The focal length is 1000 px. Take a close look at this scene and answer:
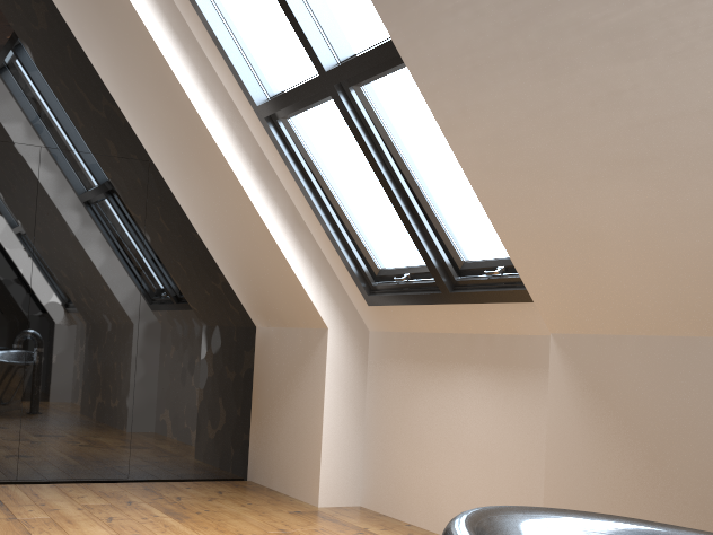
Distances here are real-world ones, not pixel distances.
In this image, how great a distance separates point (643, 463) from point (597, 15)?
59.7 inches

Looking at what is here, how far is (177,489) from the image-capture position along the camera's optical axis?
5.96 meters

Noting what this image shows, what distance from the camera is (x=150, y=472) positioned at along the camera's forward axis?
20.5 feet

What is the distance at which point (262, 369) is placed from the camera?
646 centimetres

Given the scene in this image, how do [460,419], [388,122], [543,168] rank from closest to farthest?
[543,168] < [388,122] < [460,419]

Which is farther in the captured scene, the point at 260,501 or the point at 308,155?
the point at 260,501

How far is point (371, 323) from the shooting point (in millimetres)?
5678

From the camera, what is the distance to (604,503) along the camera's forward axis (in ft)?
11.6

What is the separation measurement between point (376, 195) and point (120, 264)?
2.03 meters

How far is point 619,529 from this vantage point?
2.06 meters

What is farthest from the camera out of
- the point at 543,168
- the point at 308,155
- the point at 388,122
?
the point at 308,155

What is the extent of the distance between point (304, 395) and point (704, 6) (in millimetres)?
3829

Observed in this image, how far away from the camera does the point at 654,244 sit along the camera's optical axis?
10.3ft

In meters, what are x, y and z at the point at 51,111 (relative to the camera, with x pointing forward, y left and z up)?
(6.07, 1.84, 0.94)

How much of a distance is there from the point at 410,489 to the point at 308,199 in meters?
1.62

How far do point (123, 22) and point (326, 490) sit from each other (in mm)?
2796

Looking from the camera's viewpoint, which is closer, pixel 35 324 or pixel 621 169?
pixel 621 169

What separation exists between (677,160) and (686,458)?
998 millimetres

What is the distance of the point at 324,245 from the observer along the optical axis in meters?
5.58

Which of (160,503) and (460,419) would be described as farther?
(160,503)

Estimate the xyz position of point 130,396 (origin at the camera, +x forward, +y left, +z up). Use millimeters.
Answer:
(6207, 1403, -802)

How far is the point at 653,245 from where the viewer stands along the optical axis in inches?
123

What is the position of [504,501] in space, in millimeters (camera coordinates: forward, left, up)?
(4477, -668, -1055)
